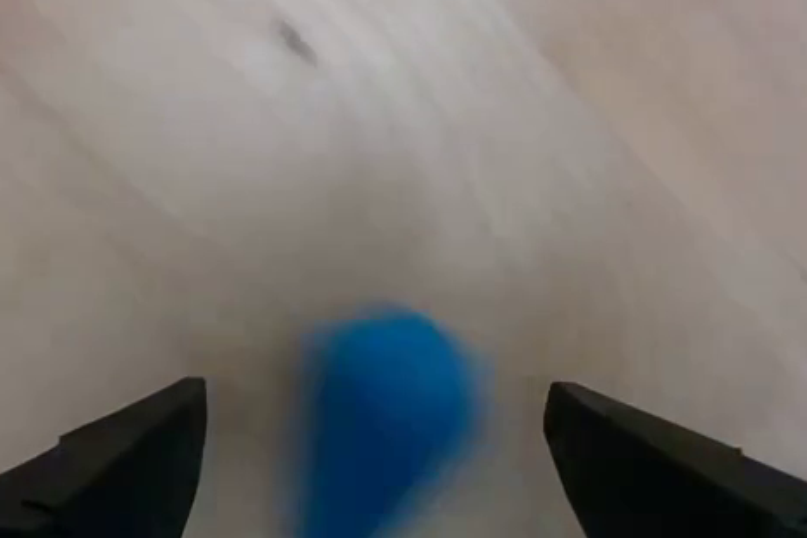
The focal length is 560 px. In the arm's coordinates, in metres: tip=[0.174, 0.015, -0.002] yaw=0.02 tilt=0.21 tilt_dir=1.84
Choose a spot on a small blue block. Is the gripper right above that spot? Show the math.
Small blue block: pixel (384, 426)
Where the gripper would land: (379, 364)
Gap right in the picture ≈ 0.002 m
Gap up in the picture ≈ -0.015 m
Picture right, in the arm's axes = (cos(yaw), sin(yaw)) = (cos(0.02), sin(0.02)) = (1.000, 0.020)
Picture up, in the arm's axes = (-sin(yaw), cos(yaw)) = (-0.020, 1.000)
Move = gap right · picture right + gap up · picture up = 0.002 · (1.000, 0.020) + (-0.015) · (-0.020, 1.000) = (0.002, -0.015) m
Target = tip + move = (0.174, 0.015) + (0.002, -0.015) = (0.176, 0.000) m
Distance to move = √(0.002² + (-0.015)²) = 0.015 m
Lined up (within 0.02 m)? 0.015 < 0.02, so yes
